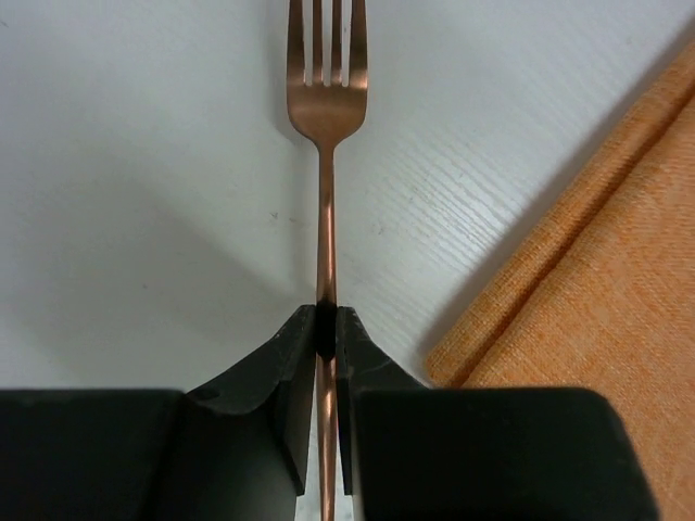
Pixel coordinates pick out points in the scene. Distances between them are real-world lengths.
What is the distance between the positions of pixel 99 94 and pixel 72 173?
0.094ft

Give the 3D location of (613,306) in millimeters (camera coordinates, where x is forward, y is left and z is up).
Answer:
(159, -99, -15)

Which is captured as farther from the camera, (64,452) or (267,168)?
(267,168)

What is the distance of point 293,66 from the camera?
5.57 inches

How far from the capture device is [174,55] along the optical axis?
0.480 ft

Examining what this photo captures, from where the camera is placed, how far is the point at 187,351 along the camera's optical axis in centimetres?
15.8

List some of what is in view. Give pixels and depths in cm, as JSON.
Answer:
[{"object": "copper fork", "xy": [326, 163], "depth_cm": 14.5}]

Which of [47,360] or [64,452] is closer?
[64,452]

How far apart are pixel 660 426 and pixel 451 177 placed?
5.27 inches

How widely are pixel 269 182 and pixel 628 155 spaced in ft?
0.421

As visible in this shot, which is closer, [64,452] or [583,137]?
[64,452]

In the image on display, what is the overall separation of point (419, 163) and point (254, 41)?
72 mm

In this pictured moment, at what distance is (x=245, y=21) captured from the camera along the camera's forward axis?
0.146 m

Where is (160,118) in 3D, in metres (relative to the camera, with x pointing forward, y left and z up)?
(0.148, 0.067, 0.052)

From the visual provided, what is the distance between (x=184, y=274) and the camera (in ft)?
0.506

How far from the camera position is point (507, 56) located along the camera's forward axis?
154mm

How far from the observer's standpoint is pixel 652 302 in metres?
0.163

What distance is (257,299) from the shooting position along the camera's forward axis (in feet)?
0.520
